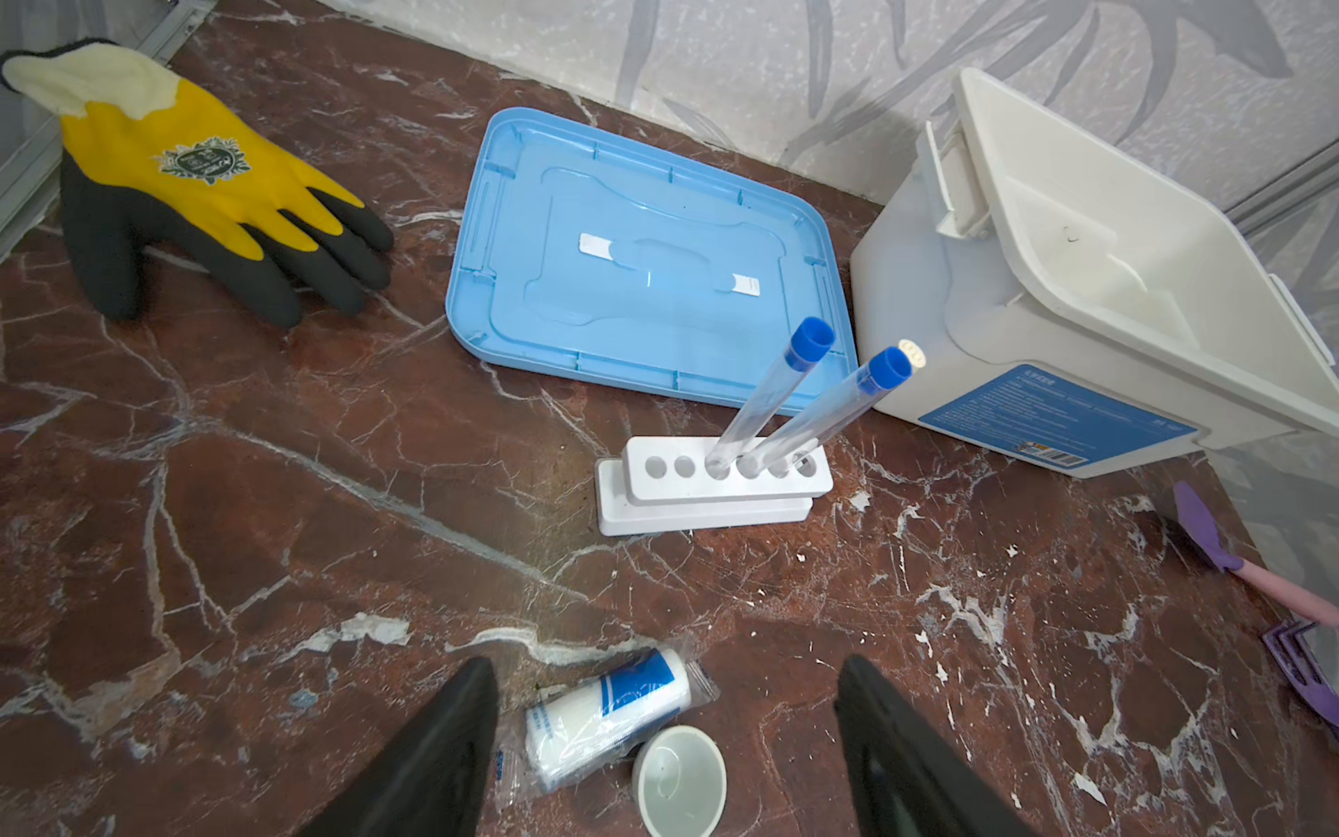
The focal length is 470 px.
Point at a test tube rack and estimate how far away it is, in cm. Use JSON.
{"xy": [657, 492], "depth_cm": 27.0}
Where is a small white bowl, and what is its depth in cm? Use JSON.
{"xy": [681, 765], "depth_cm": 23.4}
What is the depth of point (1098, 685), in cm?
38.2
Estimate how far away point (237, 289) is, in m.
0.258
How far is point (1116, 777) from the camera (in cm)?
35.1
